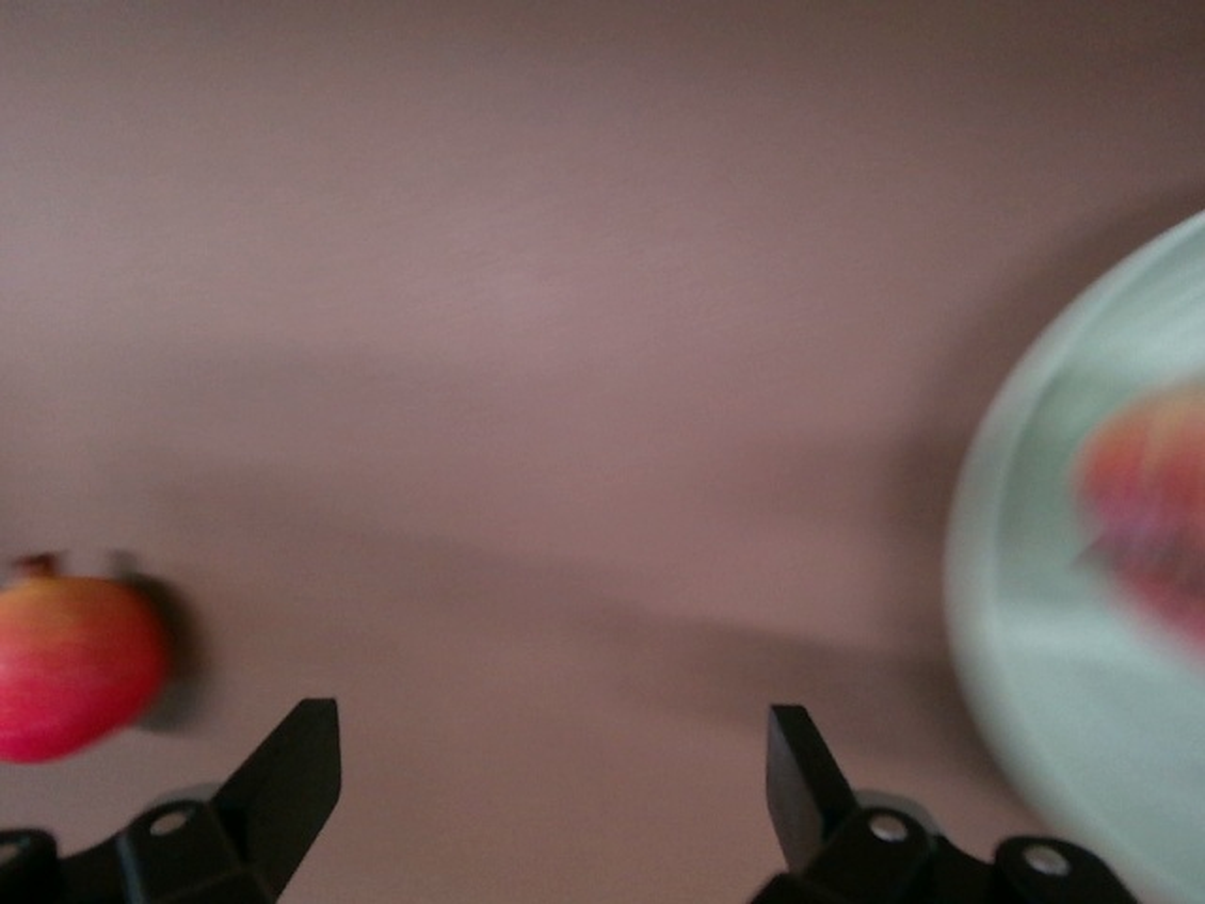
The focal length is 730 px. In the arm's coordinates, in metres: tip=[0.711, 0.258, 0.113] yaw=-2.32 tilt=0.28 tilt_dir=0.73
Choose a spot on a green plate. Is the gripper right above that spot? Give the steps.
Green plate: at (1085, 695)
Going straight down, the gripper lands at: (662, 584)
Gap right in the picture ≈ 0.141 m
Gap up in the picture ≈ -0.027 m
Picture right, in the arm's axes = (cos(yaw), sin(yaw)) = (cos(-2.32), sin(-2.32)) = (-0.681, -0.732)
Picture up, in the arm's axes = (-sin(yaw), cos(yaw)) = (0.732, -0.681)
Move = gap right × picture right + gap up × picture up = 0.141 × (-0.681, -0.732) + (-0.027) × (0.732, -0.681) = (-0.116, -0.085) m
Goal = tip + move = (0.711, 0.258) + (-0.116, -0.085) = (0.595, 0.173) m
Length of the move = √((-0.116)² + (-0.085)²) = 0.144 m
Lined up (within 0.02 m)? 0.144 ≥ 0.02, so no
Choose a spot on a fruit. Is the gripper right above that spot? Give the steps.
Fruit: at (81, 639)
Going straight down, the gripper lands at: (662, 584)
Gap right in the picture ≈ -0.239 m
Gap up in the picture ≈ -0.028 m
Picture right, in the arm's axes = (cos(yaw), sin(yaw)) = (cos(-2.32), sin(-2.32)) = (-0.681, -0.732)
Picture up, in the arm's axes = (-sin(yaw), cos(yaw)) = (0.732, -0.681)
Move = gap right × picture right + gap up × picture up = -0.239 × (-0.681, -0.732) + (-0.028) × (0.732, -0.681) = (0.142, 0.194) m
Goal = tip + move = (0.711, 0.258) + (0.142, 0.194) = (0.853, 0.452) m
Length of the move = √(0.142² + 0.194²) = 0.240 m
Lined up (within 0.02 m)? 0.240 ≥ 0.02, so no
